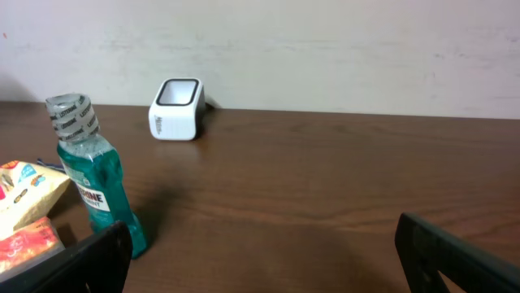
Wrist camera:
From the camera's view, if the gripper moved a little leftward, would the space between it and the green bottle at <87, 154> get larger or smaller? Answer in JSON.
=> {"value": "smaller"}
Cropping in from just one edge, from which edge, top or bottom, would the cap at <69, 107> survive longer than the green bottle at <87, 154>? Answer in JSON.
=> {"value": "bottom"}
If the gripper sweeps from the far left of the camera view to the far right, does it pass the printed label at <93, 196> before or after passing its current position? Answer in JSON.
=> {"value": "before"}
